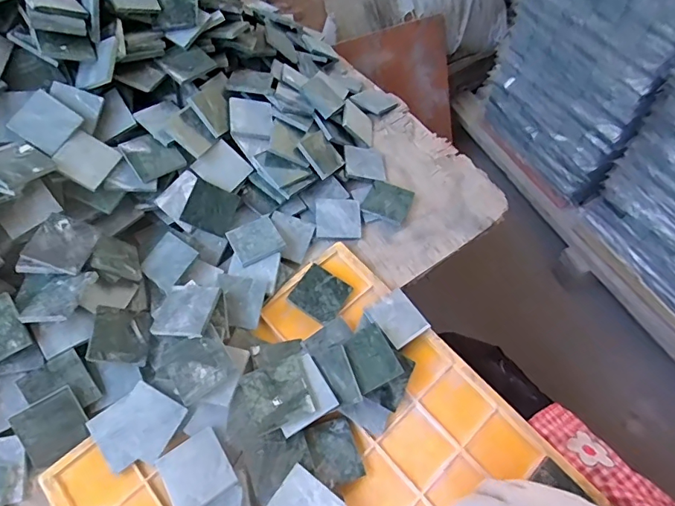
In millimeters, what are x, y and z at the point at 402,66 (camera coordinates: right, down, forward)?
(146, -421, 1053)

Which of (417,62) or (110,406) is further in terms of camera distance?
(417,62)

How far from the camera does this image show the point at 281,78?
563mm

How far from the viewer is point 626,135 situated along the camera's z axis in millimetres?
934

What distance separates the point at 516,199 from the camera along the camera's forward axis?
1.20 meters

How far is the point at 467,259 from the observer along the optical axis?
1031mm

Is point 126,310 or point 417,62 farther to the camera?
point 417,62

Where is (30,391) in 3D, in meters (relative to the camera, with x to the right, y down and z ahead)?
(-0.262, 0.118, 0.392)

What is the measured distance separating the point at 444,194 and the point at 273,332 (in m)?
0.26

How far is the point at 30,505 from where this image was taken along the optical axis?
0.38 meters

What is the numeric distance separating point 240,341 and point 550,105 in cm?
92.9

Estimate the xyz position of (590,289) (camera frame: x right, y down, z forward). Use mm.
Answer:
(559, 81, 1062)

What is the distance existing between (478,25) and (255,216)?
90.8cm

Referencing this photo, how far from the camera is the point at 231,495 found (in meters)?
0.36

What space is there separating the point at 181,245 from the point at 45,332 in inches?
5.49

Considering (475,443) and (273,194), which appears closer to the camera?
(475,443)

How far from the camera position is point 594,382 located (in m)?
0.95

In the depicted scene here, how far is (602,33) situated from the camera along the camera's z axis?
87.4 cm

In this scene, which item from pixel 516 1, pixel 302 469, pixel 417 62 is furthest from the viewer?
pixel 417 62

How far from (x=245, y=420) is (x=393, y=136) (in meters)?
0.39

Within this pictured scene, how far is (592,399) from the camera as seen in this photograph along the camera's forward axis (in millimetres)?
961

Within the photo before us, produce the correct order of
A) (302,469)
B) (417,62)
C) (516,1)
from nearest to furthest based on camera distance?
(302,469) → (516,1) → (417,62)

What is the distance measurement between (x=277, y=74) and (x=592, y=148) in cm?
75.4
